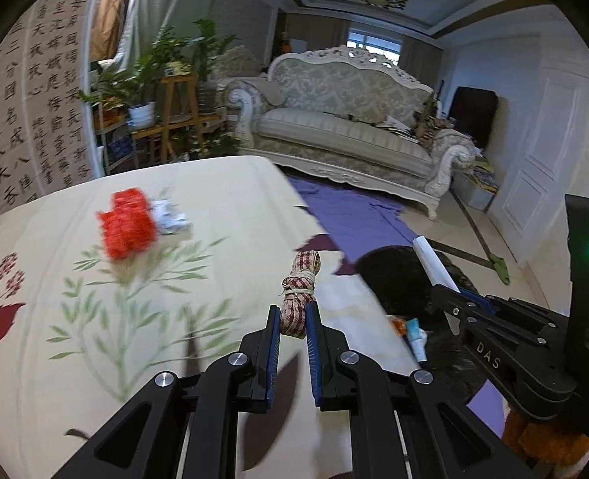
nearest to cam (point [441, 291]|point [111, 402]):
point [111, 402]
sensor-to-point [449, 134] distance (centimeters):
134.4
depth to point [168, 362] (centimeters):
13.3
